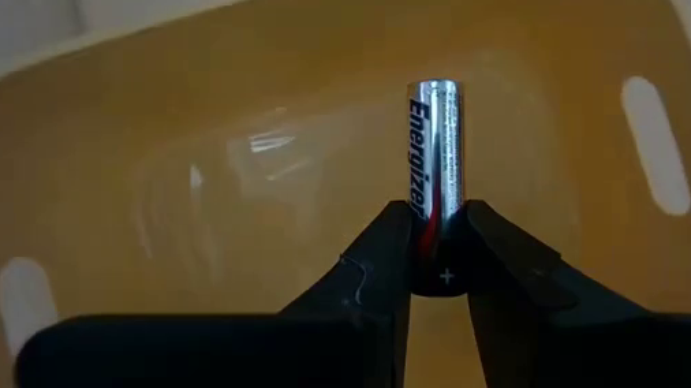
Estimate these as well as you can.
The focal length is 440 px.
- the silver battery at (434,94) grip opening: 0.01 m
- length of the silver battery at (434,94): 0.04 m
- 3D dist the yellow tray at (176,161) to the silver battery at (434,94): 0.09 m
